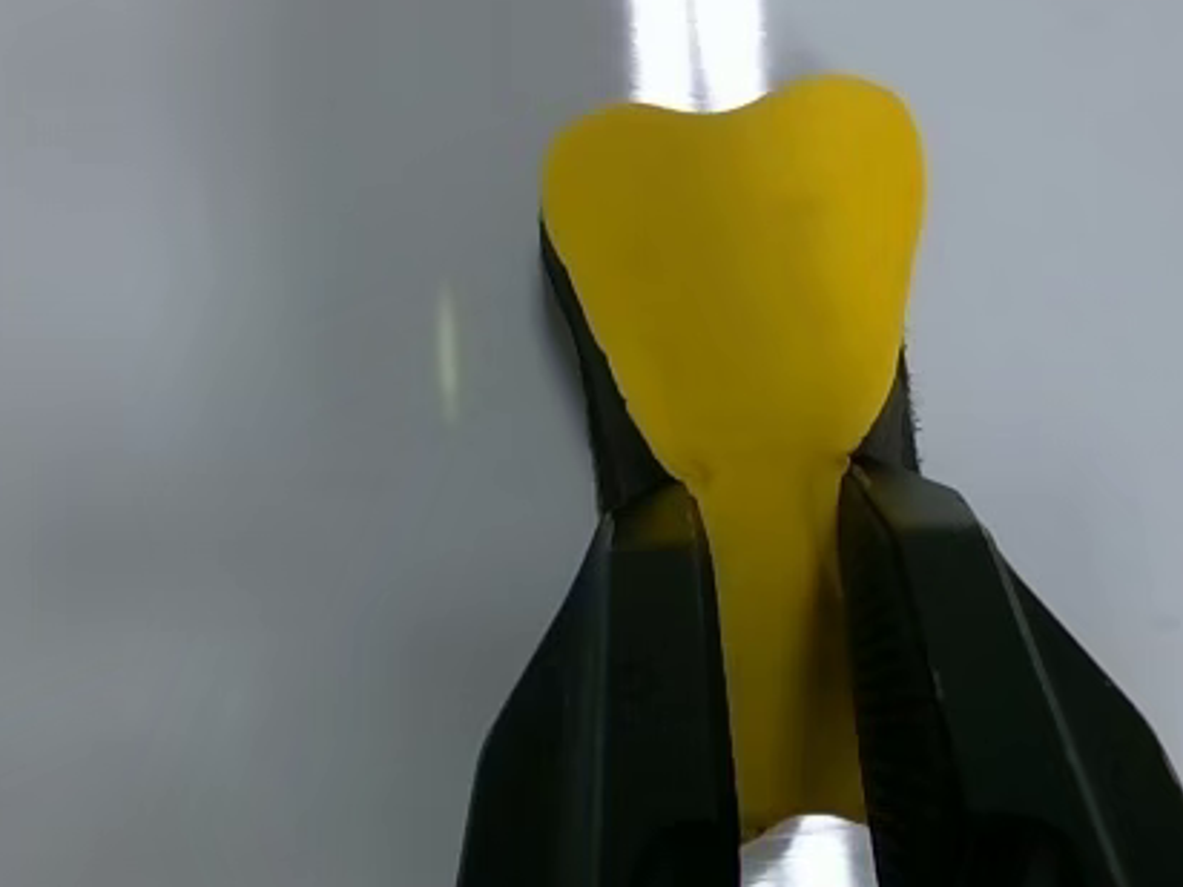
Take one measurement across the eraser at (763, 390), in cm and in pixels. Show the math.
Real span ≈ 6.1 cm
Opposite edges: (723, 113), (823, 801)
Span in pixels = √((823 − 723)² + (801 − 113)²) = 695 px
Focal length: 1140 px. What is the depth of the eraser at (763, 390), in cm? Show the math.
Depth = focal length × real span / span in pixels = 1140 × 6.1 / 695 = 10.0 cm
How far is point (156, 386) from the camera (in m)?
0.115
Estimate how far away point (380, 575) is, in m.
0.115
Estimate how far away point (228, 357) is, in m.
0.116
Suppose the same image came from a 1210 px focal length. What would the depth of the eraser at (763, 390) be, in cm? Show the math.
Depth = focal length × real span / span in pixels = 1210 × 6.1 / 695 = 10.6 cm
